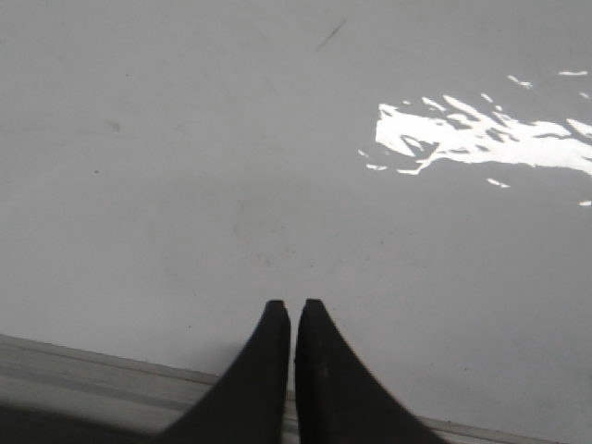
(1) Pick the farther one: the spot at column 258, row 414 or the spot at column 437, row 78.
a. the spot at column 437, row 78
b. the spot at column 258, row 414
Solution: a. the spot at column 437, row 78
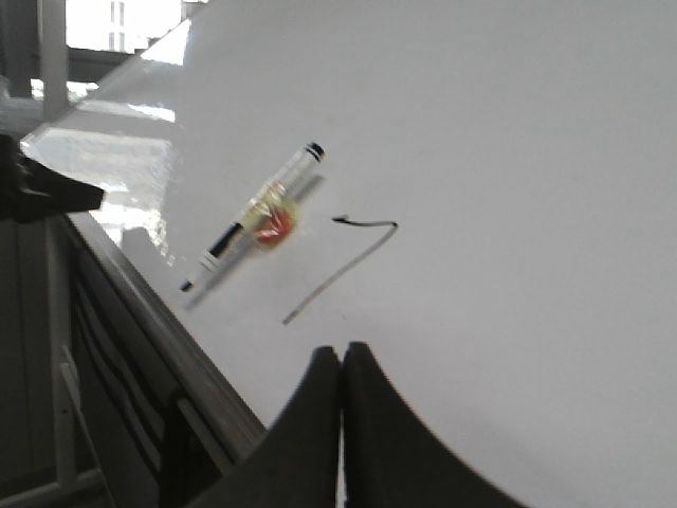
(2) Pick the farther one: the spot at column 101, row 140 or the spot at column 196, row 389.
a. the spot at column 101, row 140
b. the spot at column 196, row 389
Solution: a. the spot at column 101, row 140
